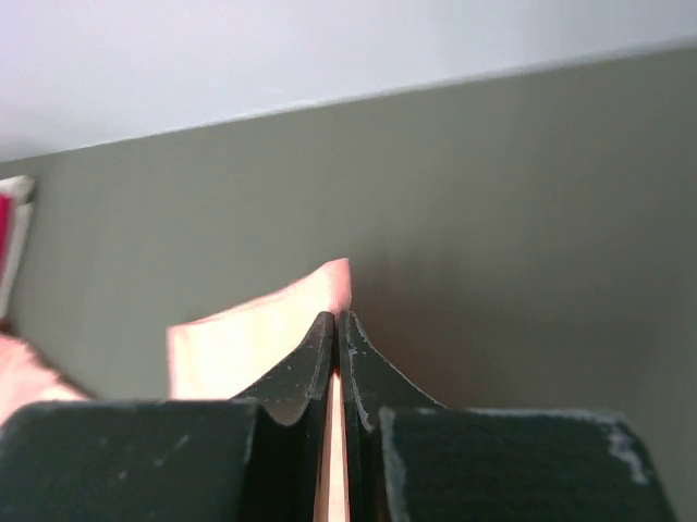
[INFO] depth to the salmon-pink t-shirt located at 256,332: 0.218 m
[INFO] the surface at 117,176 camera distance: 0.360 m
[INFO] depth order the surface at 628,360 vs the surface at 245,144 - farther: the surface at 245,144
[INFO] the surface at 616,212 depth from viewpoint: 0.131 m
